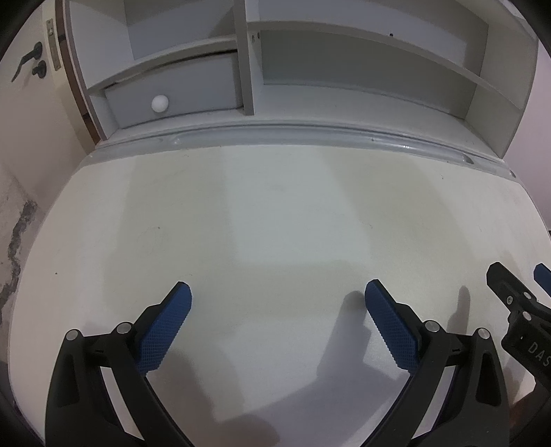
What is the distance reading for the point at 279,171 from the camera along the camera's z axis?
184 mm

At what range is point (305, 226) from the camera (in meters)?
0.148

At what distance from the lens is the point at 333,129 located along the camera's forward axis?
0.763ft

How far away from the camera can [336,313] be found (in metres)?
0.109

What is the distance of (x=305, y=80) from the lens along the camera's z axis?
320 millimetres

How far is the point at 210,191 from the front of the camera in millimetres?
170

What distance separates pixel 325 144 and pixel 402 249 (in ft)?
0.438

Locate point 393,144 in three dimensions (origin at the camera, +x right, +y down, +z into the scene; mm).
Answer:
(146, -97, 223)

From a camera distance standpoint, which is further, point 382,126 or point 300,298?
point 382,126

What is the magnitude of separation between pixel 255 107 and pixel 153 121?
159 millimetres

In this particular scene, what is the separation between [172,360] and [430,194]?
0.244m

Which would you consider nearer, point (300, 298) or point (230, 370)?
point (230, 370)

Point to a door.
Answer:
(27, 67)

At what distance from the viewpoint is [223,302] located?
0.114 meters

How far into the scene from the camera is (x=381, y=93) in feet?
1.041

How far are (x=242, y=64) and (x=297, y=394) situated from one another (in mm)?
290

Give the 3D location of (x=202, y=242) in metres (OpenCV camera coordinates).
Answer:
(-0.050, 0.013, 0.141)

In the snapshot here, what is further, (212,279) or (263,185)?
(263,185)
